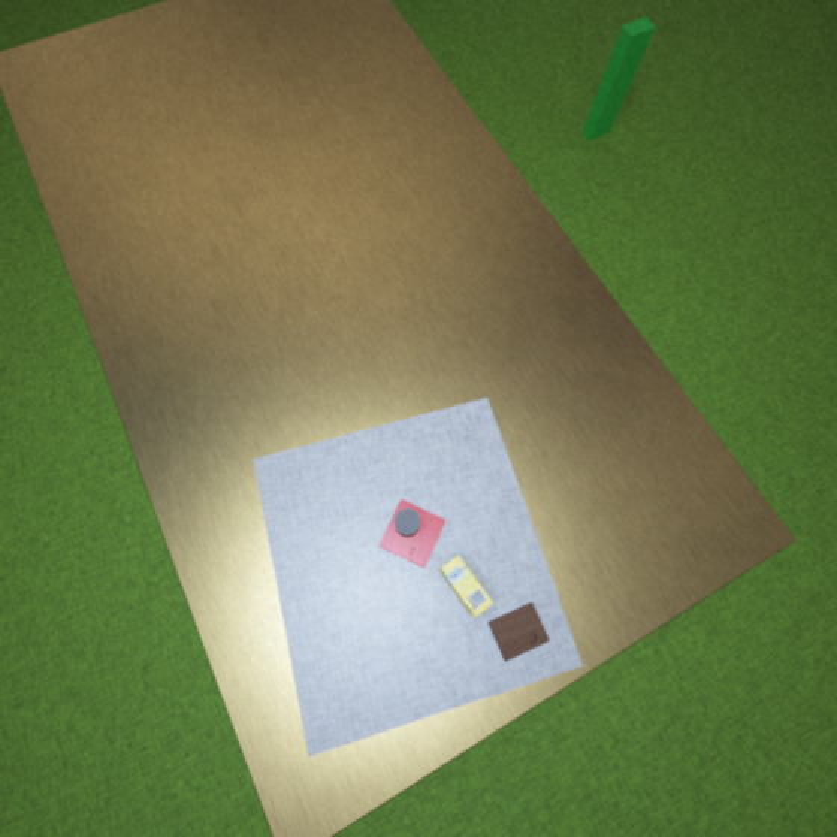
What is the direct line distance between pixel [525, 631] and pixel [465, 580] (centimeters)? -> 11.1 centimetres
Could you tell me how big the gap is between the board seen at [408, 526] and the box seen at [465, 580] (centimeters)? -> 1.7 centimetres
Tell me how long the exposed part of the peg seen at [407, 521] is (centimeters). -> 3.0 centimetres
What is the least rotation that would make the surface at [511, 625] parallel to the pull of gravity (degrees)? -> 90 deg
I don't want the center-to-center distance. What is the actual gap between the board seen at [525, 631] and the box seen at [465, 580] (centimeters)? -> 2.0 centimetres
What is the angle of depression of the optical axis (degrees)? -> 71 deg
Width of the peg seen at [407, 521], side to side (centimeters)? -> 3.4 centimetres
